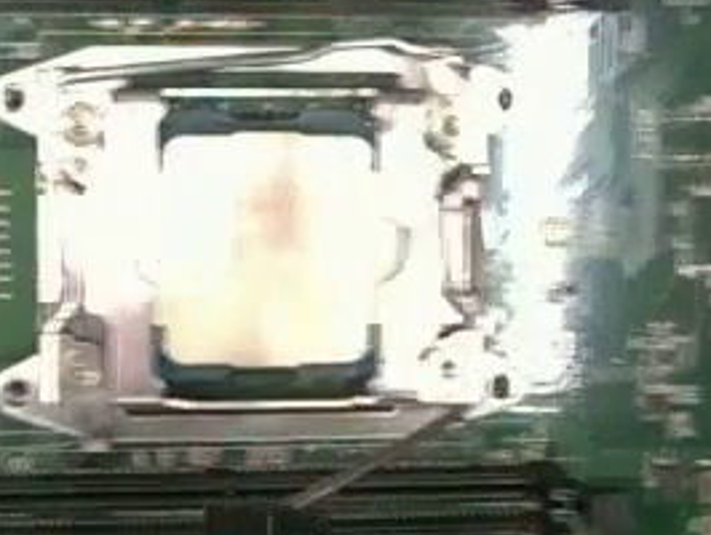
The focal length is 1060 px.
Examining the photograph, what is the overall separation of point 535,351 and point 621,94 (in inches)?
2.12

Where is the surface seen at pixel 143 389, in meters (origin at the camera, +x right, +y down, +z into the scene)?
(-0.040, 0.023, 0.200)

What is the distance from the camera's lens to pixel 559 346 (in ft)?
0.729

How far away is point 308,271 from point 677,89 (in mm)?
84

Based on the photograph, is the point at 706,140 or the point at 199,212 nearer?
the point at 199,212

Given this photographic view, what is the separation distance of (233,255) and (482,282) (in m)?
0.049

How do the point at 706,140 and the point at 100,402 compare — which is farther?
the point at 706,140

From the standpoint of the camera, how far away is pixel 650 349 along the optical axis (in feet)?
0.743

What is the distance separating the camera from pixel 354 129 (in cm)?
20.0

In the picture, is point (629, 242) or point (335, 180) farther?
point (629, 242)

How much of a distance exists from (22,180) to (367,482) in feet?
0.293

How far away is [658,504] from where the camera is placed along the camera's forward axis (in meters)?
0.232

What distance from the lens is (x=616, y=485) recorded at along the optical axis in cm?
22.9

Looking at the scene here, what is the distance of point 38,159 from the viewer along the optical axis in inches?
7.64

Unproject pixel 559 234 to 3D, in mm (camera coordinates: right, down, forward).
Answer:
(40, -7, 219)

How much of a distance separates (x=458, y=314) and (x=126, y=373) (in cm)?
6.5

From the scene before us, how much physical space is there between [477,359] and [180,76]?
8.0 centimetres

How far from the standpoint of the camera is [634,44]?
0.216 metres

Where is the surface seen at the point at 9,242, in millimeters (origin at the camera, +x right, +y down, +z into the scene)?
(-66, -5, 196)

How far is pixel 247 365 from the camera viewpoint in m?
0.202

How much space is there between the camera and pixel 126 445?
0.677ft
